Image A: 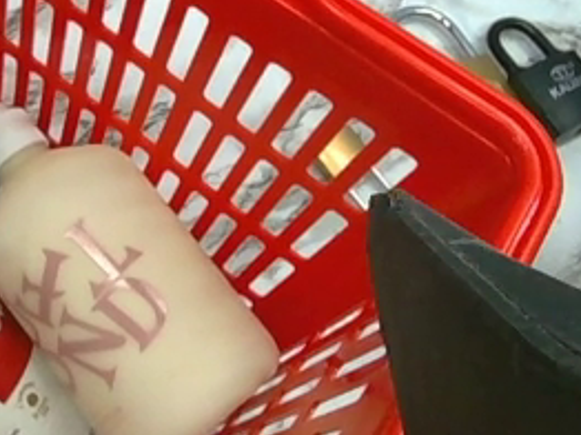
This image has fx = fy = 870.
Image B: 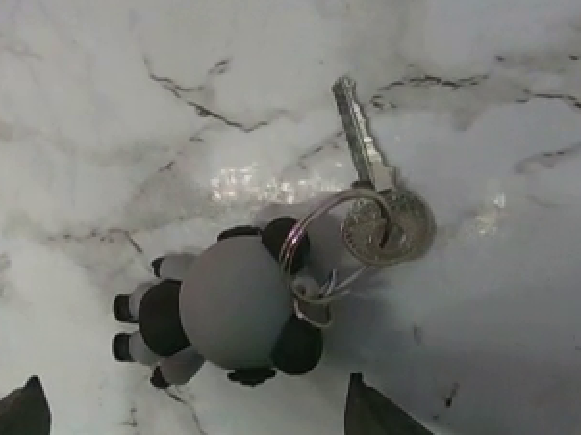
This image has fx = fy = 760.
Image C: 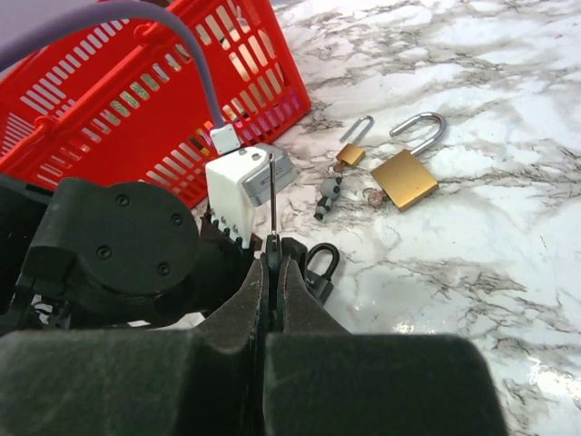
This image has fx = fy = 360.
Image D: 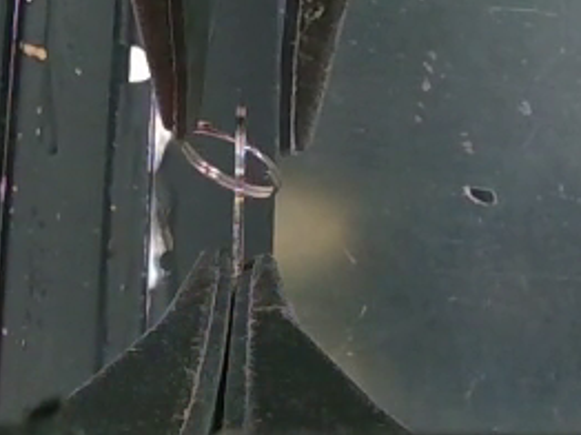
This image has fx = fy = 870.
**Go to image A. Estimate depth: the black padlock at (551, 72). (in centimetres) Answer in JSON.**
{"estimate_cm": 55.5}

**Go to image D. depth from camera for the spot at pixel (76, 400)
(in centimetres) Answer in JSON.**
{"estimate_cm": 8.6}

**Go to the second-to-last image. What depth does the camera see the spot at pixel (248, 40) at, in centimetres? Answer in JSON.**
{"estimate_cm": 42.1}

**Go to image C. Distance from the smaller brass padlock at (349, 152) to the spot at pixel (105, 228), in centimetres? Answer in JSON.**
{"estimate_cm": 35.9}

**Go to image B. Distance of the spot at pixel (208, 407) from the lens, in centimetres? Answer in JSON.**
{"estimate_cm": 17.9}

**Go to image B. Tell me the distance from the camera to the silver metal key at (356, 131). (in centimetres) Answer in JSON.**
{"estimate_cm": 14.2}

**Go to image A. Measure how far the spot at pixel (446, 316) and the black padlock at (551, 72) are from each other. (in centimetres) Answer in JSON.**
{"estimate_cm": 47.3}

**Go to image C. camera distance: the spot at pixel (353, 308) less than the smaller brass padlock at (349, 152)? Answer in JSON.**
{"estimate": true}

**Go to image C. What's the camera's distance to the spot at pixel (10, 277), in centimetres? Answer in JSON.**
{"estimate_cm": 19.4}

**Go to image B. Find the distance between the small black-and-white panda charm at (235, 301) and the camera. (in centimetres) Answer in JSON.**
{"estimate_cm": 13.9}

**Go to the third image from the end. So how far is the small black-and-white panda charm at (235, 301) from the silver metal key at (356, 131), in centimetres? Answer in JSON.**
{"estimate_cm": 3.8}

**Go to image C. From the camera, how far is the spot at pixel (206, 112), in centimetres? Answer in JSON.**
{"estimate_cm": 46.3}

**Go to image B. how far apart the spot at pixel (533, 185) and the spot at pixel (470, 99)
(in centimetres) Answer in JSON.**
{"estimate_cm": 1.8}

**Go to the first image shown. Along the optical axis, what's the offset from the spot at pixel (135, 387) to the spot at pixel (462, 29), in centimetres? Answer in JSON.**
{"estimate_cm": 26.0}

